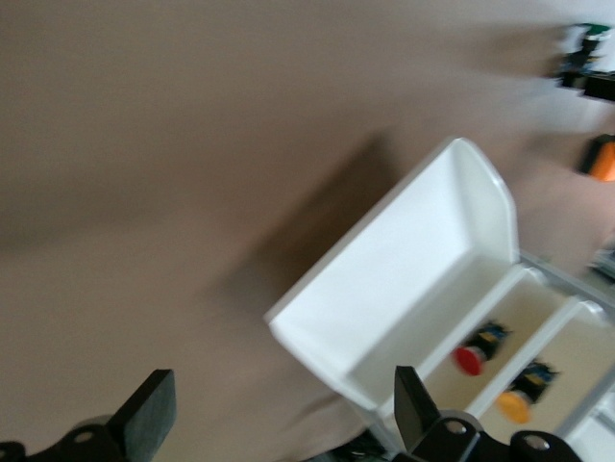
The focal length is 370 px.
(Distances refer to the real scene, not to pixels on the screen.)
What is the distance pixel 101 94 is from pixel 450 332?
0.43 m

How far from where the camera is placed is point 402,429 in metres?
0.14

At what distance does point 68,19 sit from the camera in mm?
222

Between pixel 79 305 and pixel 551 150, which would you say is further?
pixel 551 150

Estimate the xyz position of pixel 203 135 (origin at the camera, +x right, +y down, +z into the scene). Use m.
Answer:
(-0.088, -0.082, 0.305)

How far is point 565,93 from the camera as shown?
0.59 meters

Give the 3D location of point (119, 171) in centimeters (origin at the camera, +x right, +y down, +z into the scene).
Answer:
(-14.6, -4.8, 28.4)

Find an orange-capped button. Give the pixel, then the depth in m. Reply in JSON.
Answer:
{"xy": [513, 403], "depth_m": 0.402}

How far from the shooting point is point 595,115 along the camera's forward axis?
2.275 ft

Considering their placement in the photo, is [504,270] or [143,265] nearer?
[143,265]

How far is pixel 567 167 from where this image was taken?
29.39 inches

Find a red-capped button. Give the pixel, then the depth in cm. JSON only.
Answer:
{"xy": [470, 358], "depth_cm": 43.4}

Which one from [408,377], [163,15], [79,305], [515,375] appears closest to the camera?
[408,377]

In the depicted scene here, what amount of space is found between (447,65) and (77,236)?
0.41 meters

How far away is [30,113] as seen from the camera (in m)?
0.23

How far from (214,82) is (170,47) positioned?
39mm

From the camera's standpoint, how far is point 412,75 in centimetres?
39.4

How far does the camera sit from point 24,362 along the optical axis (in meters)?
0.32

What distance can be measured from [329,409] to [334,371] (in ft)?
1.15
